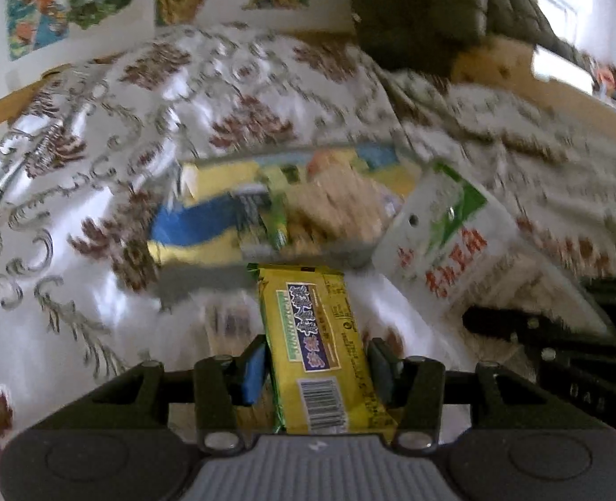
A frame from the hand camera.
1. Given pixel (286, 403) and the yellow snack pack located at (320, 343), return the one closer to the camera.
Pixel (286, 403)
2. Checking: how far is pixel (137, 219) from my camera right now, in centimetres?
34.2 cm
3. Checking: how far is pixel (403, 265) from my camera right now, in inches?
8.7 in
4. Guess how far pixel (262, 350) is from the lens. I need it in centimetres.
13.3 cm
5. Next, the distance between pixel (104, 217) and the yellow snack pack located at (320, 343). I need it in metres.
0.352 m
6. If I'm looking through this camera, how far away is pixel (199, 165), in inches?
18.0 in
